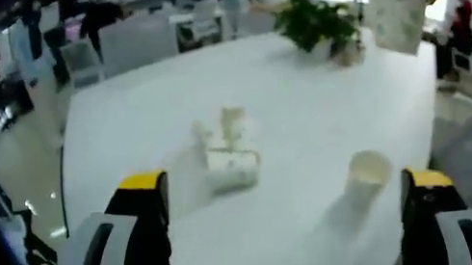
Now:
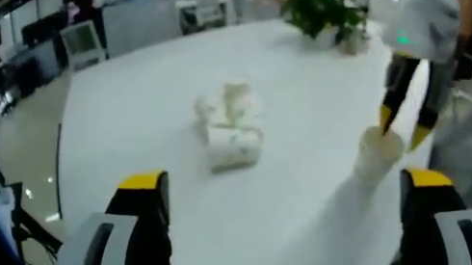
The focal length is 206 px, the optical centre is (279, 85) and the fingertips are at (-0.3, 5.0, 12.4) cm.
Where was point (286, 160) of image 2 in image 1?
[284, 179]
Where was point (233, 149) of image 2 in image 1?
[232, 174]
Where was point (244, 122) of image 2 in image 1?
[241, 145]
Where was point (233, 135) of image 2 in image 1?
[231, 160]
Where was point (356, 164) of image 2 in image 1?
[350, 182]
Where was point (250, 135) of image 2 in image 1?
[248, 157]
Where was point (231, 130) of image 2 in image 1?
[229, 154]
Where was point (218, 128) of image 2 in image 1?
[216, 152]
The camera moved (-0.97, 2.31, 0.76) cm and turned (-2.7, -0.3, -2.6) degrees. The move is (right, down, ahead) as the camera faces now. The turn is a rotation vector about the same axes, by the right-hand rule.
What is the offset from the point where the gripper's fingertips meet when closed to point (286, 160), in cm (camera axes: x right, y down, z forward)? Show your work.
Match in image 1: (284, 179)
Lens distortion: small
With the camera's turn undone = (284, 179) rotated by (2.7, 0.3, 2.6) degrees = (281, 168)
Parallax in y = 168 − 160 = 8 px, too small to triangulate
Depth by eye ≈ 35.8 cm
Right of the camera ≈ 1.2 cm
Down from the camera ≈ 13.7 cm
From the fingertips = (right, down, depth) − fingertips = (1.2, 13.7, 35.8) − (-0.3, 5.0, 12.4) = (1.5, 8.7, 23.4) cm
Would closing now pinch that exact spot? no
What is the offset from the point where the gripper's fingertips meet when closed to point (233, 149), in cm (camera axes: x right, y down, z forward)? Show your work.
Match in image 1: (232, 174)
Lens distortion: too large to triangulate
Depth by eye ≈ 31.2 cm
Right of the camera ≈ -7.4 cm
Down from the camera ≈ 10.3 cm
From the fingertips = (right, down, depth) − fingertips = (-7.4, 10.3, 31.2) − (-0.3, 5.0, 12.4) = (-7.1, 5.3, 18.8) cm
Would closing now pinch that exact spot? no
